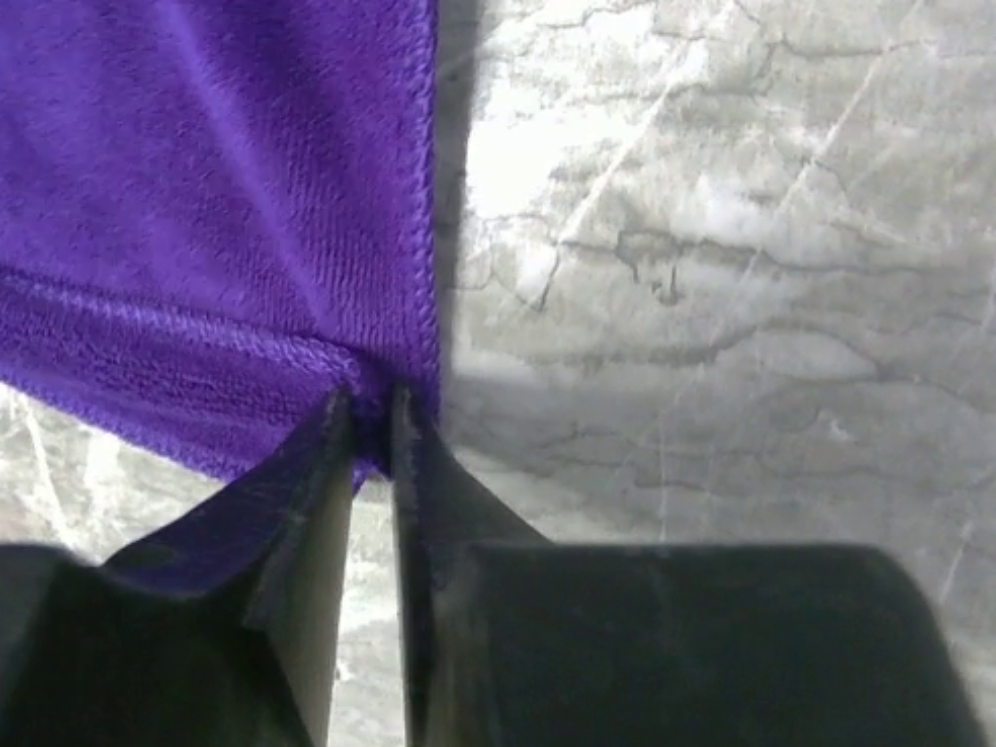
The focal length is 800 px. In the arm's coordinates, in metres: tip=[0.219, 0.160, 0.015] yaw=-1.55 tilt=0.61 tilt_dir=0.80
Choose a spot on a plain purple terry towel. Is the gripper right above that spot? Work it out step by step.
Plain purple terry towel: pixel (86, 92)
Spot straight below the gripper: (380, 402)
Gap right in the image ≈ -0.067 m
Gap up in the image ≈ 0.053 m
Image right, in the arm's axes = (cos(yaw), sin(yaw)) = (cos(-1.55), sin(-1.55)) = (0.021, -1.000)
Image up, in the arm's axes = (-sin(yaw), cos(yaw)) = (1.000, 0.021)
Move = gap right * image right + gap up * image up = -0.067 * (0.021, -1.000) + 0.053 * (1.000, 0.021) = (0.052, 0.068) m
Goal = tip + move = (0.219, 0.160) + (0.052, 0.068) = (0.271, 0.228) m
Length of the move = sqrt(0.052^2 + 0.068^2) = 0.086 m
Lined up (within 0.02 m)? 0.086 >= 0.02, so no
